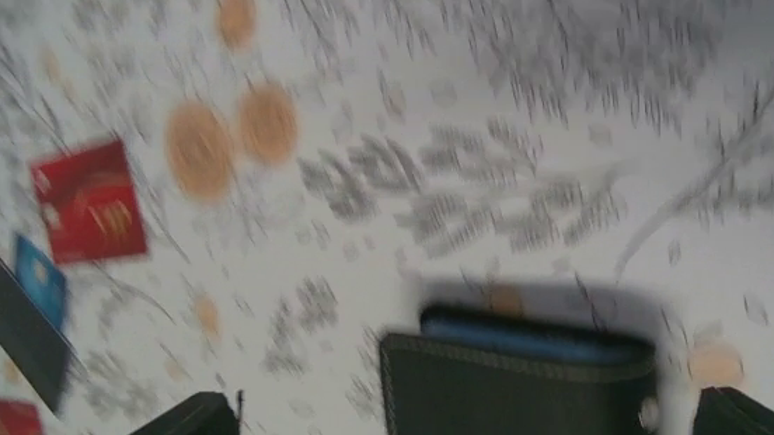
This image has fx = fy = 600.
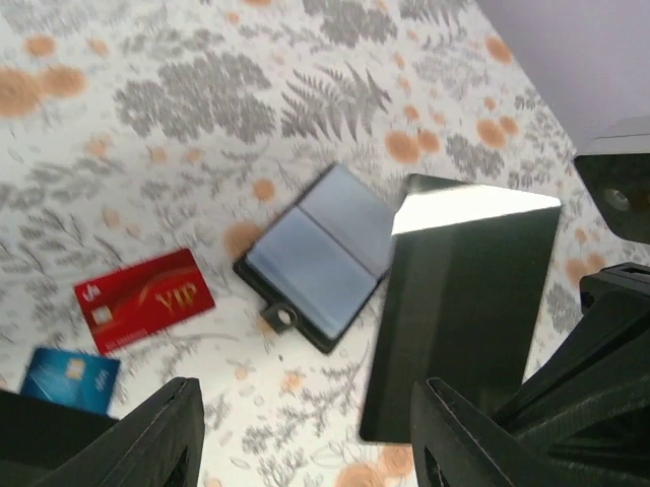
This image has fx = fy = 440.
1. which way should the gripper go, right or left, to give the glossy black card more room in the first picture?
right
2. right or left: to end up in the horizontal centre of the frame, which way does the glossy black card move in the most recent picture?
left
